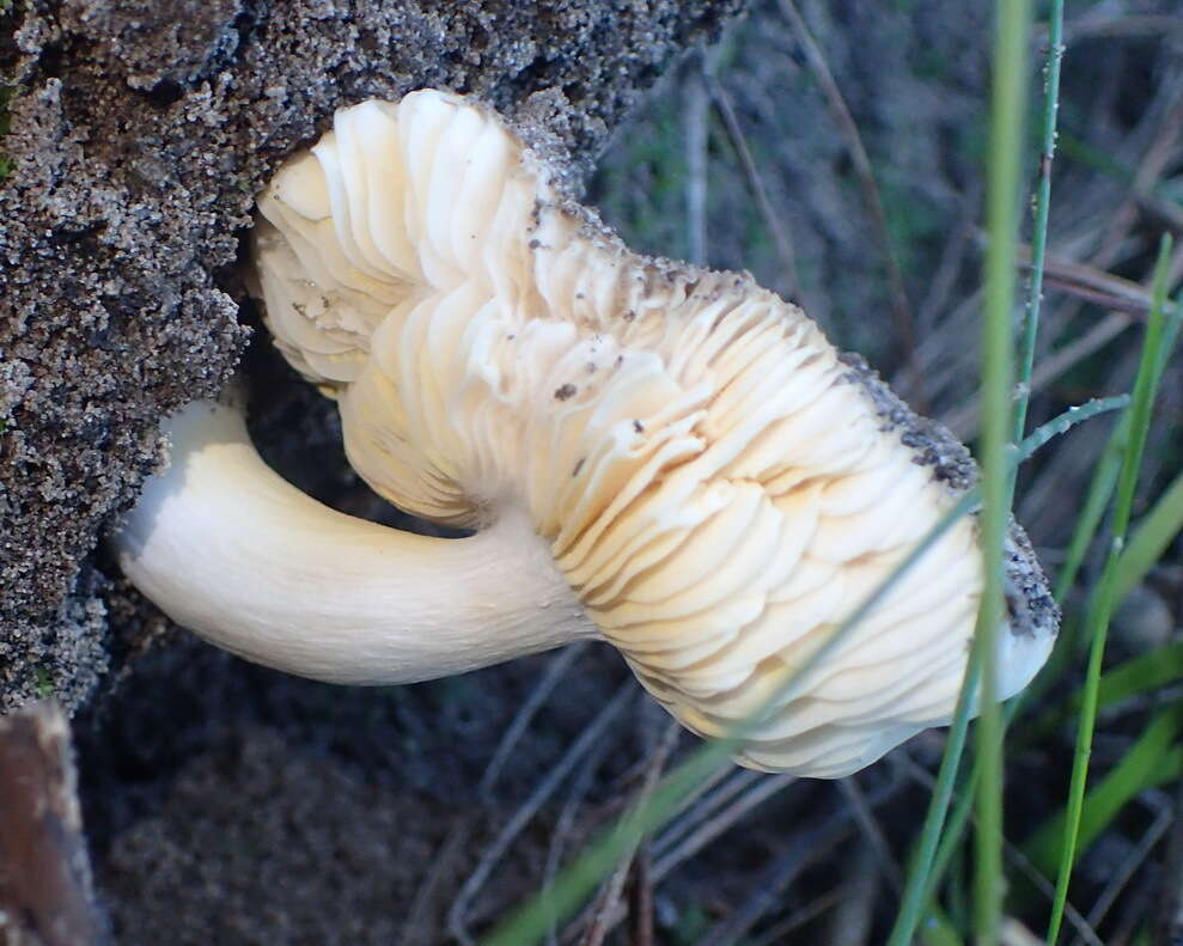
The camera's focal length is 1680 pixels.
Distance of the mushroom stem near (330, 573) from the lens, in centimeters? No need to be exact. I'd say 14 centimeters.
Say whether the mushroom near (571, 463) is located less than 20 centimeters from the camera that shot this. yep
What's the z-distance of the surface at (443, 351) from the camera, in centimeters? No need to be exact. The depth is 13 centimeters.
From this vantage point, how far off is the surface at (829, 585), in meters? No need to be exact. Estimated at 0.12 meters.
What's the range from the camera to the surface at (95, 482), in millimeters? Looks like 132 millimeters.
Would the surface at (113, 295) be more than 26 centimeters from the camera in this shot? nope
